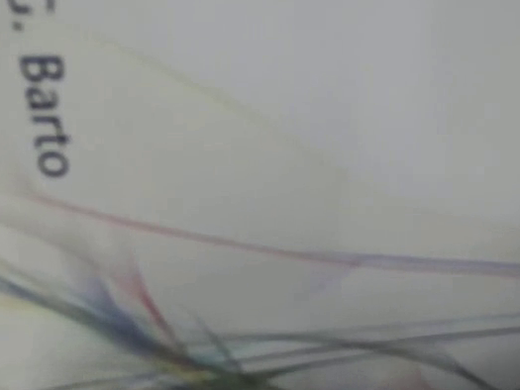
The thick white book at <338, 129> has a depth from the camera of 3.2 inches.
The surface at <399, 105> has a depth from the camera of 3.1 inches.
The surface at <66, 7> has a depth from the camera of 2.9 inches.
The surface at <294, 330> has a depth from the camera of 3.7 inches.
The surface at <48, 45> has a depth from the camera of 3.0 inches.
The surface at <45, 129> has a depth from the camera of 3.2 inches.
